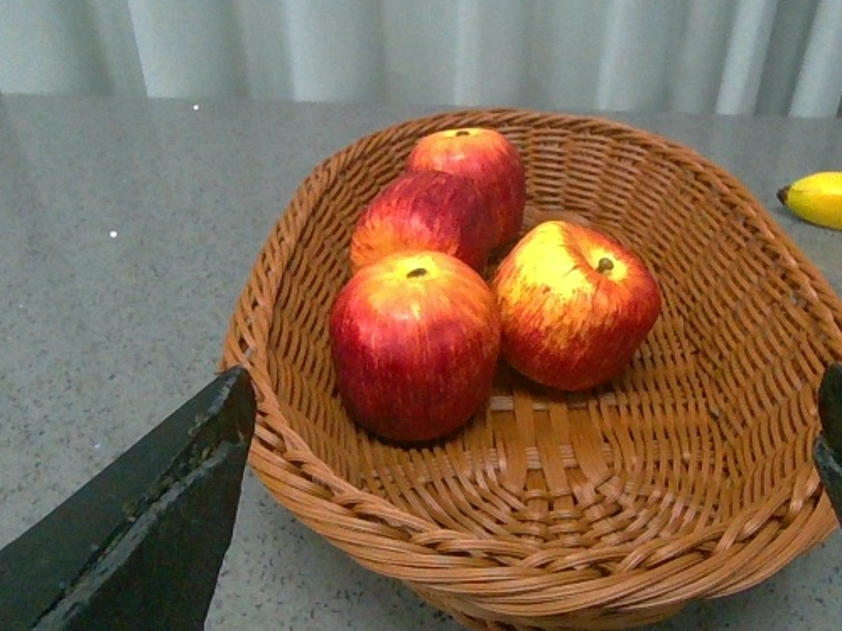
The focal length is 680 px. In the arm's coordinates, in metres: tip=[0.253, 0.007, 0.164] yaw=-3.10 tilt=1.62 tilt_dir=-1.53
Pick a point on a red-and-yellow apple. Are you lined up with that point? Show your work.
Red-and-yellow apple: pixel (415, 323)
Going straight down, the gripper lands: below the image
Gap right in the image ≈ -0.024 m
Gap up in the image ≈ 0.116 m
Image right, in the arm's axes = (cos(yaw), sin(yaw)) = (cos(-3.10), sin(-3.10)) = (-0.999, -0.042)
Image up, in the arm's axes = (-sin(yaw), cos(yaw)) = (0.042, -0.999)
Move = gap right * image right + gap up * image up = -0.024 * (-0.999, -0.042) + 0.116 * (0.042, -0.999) = (0.029, -0.115) m
New position = tip + move = (0.253, 0.007) + (0.029, -0.115) = (0.282, -0.108) m
Length of the move = sqrt(0.029^2 + (-0.115)^2) = 0.119 m
Lined up (within 0.02 m)? 0.119 >= 0.02, so no
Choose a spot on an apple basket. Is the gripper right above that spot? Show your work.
Apple basket: pixel (636, 496)
Going straight down, the gripper lands: below the image
Gap right in the image ≈ 0.056 m
Gap up in the image ≈ 0.092 m
Image right, in the arm's axes = (cos(yaw), sin(yaw)) = (cos(-3.10), sin(-3.10)) = (-0.999, -0.042)
Image up, in the arm's axes = (-sin(yaw), cos(yaw)) = (0.042, -0.999)
Move = gap right * image right + gap up * image up = 0.056 * (-0.999, -0.042) + 0.092 * (0.042, -0.999) = (-0.052, -0.094) m
New position = tip + move = (0.253, 0.007) + (-0.052, -0.094) = (0.201, -0.087) m
Length of the move = sqrt((-0.052)^2 + (-0.094)^2) = 0.107 m
Lined up (within 0.02 m)? 0.107 >= 0.02, so no
